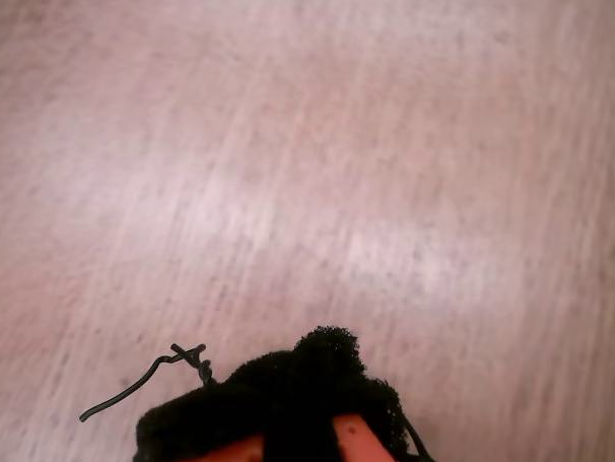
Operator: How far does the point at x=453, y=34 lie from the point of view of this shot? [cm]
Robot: around 13.5 centimeters
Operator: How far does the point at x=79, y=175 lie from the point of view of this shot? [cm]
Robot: around 12.5 centimeters
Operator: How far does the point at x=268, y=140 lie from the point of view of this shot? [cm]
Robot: around 12.7 centimeters
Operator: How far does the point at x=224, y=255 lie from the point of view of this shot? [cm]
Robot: around 11.9 centimeters
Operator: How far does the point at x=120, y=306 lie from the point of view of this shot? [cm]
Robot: around 11.6 centimeters
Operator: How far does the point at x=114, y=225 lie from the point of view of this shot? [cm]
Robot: around 12.1 centimeters
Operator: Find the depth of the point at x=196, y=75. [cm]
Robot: around 13.2 centimeters
